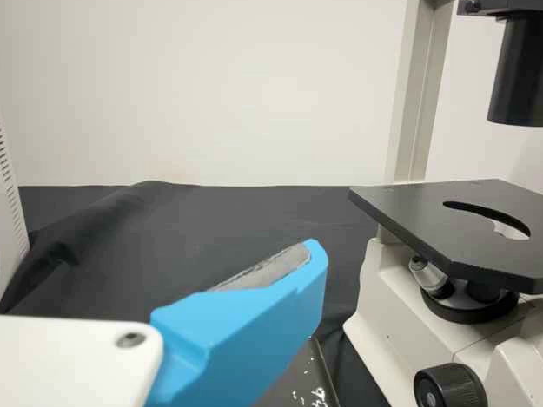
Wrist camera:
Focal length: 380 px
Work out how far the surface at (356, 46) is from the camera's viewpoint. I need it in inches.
38.5
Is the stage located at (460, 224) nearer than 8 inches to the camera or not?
No.
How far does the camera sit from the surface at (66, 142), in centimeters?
105.5
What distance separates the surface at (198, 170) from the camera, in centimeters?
108.8
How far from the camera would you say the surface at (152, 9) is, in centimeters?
93.7
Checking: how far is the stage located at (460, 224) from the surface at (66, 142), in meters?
1.051
